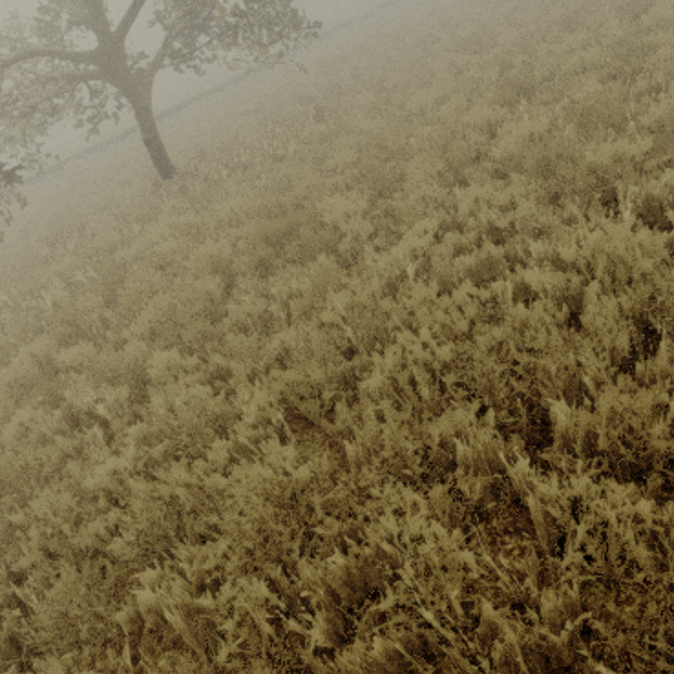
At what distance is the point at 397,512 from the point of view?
3902mm

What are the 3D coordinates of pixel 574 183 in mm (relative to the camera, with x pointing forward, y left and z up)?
(5954, -2469, 1628)

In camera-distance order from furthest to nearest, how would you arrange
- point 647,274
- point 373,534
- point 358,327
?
point 358,327
point 647,274
point 373,534

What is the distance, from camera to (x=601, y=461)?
10.6 feet

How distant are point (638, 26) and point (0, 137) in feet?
51.0

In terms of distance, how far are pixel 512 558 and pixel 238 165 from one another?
11322 millimetres

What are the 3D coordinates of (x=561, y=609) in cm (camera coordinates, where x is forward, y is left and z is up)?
(276, -99, -117)

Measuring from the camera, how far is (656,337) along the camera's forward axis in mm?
4285

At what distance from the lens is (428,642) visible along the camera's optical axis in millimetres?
3127

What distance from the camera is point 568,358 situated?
381 centimetres

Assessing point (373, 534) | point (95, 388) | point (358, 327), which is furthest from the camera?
point (95, 388)

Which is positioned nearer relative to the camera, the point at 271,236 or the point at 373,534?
the point at 373,534

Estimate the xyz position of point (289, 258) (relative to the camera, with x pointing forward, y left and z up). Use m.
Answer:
(7.68, 0.64, 1.09)

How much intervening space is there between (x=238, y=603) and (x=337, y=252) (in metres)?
4.74

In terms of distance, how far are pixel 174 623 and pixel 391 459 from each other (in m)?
1.56

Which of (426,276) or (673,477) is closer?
(673,477)

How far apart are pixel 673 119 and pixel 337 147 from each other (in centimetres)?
577

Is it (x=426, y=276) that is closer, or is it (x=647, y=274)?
(x=647, y=274)

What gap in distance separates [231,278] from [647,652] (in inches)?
258

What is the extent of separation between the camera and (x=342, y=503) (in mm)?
3995

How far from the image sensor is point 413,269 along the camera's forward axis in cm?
571

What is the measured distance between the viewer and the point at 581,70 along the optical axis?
928 centimetres

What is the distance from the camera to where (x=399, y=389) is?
461cm
